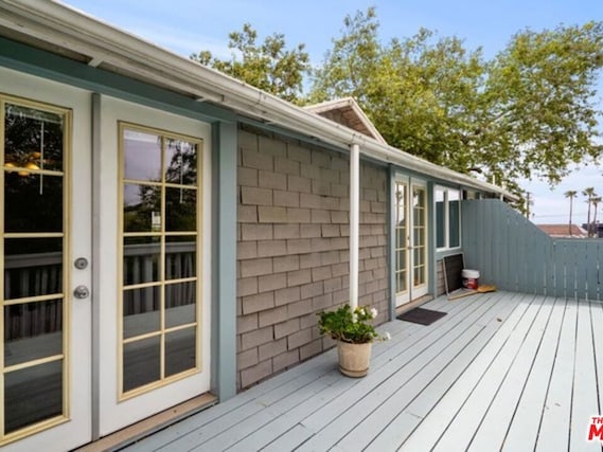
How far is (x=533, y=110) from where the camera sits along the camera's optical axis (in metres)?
9.98

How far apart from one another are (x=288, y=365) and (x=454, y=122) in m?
8.50

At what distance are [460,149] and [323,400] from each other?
910cm

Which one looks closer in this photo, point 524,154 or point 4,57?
point 4,57

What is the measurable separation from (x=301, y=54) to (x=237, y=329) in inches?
484

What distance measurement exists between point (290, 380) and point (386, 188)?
275 centimetres

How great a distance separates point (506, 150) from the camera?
10.5 meters

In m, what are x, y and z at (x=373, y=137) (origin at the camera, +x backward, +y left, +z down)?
(-4.98, -1.08, -1.33)

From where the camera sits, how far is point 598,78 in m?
9.52

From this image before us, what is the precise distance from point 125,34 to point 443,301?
5501 mm

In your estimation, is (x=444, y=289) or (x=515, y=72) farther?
(x=515, y=72)

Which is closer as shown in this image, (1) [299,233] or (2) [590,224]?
(1) [299,233]

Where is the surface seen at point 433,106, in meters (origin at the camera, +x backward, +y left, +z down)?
(-8.26, -3.28, -2.96)

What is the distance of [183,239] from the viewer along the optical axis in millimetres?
2240

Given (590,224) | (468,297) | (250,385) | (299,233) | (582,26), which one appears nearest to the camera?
(250,385)

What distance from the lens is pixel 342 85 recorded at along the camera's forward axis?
1146 centimetres

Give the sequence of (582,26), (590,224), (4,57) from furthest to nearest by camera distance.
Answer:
1. (590,224)
2. (582,26)
3. (4,57)

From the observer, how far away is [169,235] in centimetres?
216

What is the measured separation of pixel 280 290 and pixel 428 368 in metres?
1.48

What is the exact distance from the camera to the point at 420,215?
5.49 meters

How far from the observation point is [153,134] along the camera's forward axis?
209 centimetres

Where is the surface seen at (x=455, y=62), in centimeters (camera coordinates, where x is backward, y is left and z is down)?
(-1041, -479, -509)

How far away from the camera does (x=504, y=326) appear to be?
4.15 metres
